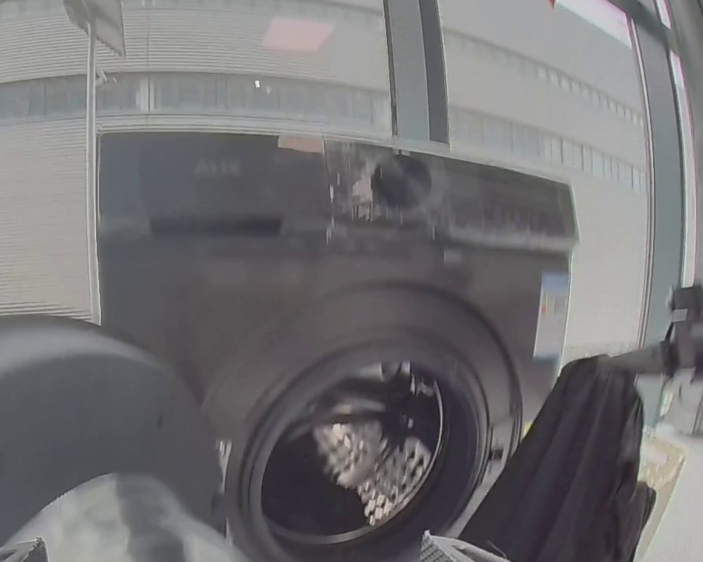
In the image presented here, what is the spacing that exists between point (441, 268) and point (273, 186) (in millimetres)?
205

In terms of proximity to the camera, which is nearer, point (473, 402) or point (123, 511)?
point (123, 511)

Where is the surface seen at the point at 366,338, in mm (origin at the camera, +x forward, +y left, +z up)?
(433, -17, -61)

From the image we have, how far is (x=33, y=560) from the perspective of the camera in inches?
2.33

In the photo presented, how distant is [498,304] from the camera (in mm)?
499

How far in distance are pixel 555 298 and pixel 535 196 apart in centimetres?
13.8

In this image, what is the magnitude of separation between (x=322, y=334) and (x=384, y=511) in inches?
13.80

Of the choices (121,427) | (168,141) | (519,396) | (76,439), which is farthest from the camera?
(519,396)

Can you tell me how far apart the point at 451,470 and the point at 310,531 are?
22.8 centimetres

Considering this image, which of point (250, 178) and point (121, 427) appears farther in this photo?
point (250, 178)

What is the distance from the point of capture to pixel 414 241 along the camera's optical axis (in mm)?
431

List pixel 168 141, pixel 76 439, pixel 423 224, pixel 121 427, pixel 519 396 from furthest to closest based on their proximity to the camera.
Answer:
pixel 519 396 → pixel 423 224 → pixel 168 141 → pixel 121 427 → pixel 76 439

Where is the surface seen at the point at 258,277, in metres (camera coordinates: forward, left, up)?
(0.366, 0.086, 0.004)

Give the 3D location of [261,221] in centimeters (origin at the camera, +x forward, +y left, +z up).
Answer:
(35.9, 8.0, 5.6)

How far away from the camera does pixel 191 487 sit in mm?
260

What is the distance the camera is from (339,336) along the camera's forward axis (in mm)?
417

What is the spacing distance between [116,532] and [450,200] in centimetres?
43.0

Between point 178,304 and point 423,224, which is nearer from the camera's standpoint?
point 178,304

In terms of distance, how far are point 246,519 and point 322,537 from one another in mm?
194

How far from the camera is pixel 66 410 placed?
0.13 meters

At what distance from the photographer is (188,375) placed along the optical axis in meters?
0.34

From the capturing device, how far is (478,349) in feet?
1.64

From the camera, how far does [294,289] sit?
38.4cm
